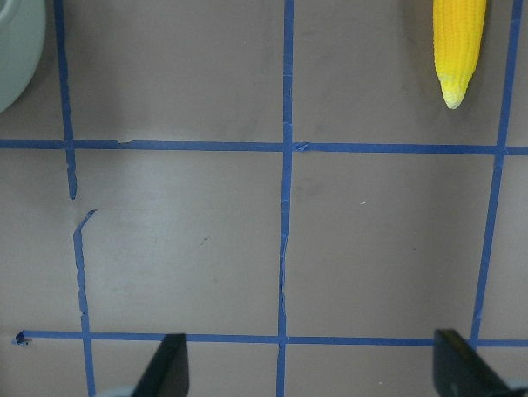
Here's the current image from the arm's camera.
What is the forward (approach-axis) distance from the jaw tips to the corn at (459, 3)?
a) 14 cm
b) 8 cm
c) 42 cm
d) 24 cm
-> d
How should I move, left or right, to get my gripper in line with the corn?
a) right
b) left
-> a
